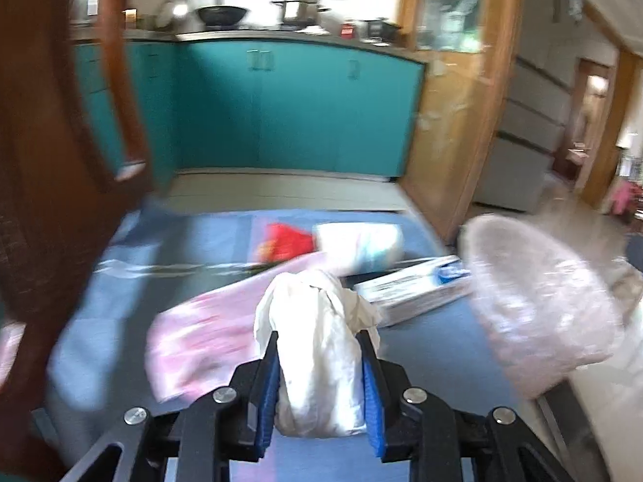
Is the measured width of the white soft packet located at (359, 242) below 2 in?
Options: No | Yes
No
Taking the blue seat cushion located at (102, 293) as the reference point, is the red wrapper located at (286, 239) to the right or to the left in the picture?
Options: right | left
right
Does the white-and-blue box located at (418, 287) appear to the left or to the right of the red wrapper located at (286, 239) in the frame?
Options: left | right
right
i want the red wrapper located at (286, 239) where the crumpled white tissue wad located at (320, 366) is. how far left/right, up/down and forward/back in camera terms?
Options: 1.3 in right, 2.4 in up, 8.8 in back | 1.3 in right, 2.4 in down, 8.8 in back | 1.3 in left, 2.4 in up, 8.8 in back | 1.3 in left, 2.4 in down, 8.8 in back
1.3 in right, 2.4 in down, 8.8 in back
